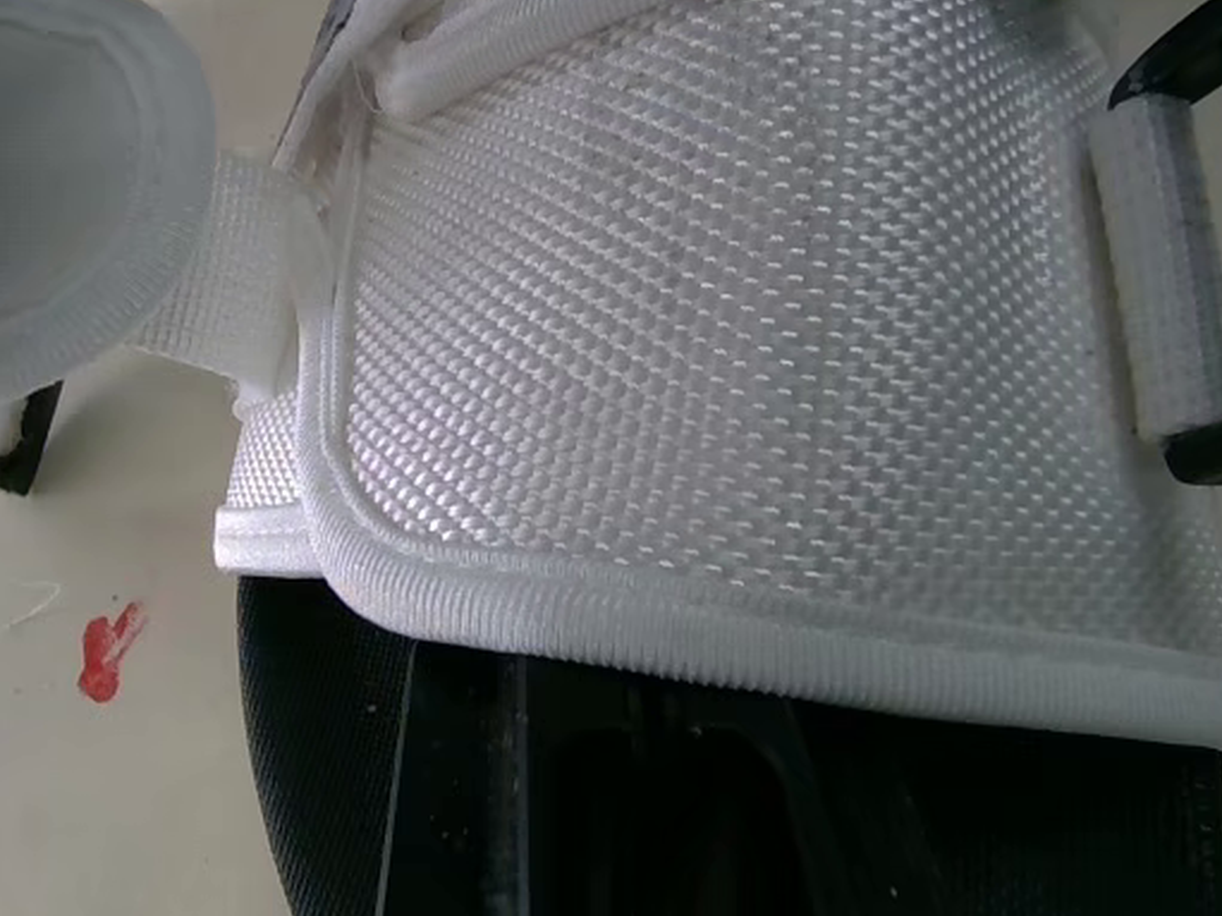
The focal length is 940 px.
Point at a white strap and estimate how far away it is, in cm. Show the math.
Position in the image: (1180, 333)
Endpoints: (1131, 101), (1195, 427)
Size in pixels = √((1195 - 1131)² + (427 - 101)²) = 332 px
Real size ≈ 2.6 cm
Distance from the camera = focal length × real size / size in pixels = 940 × 2.6 / 332 = 7.4 cm
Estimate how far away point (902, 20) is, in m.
0.067
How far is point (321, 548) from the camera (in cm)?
7.1
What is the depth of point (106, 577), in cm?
13.9
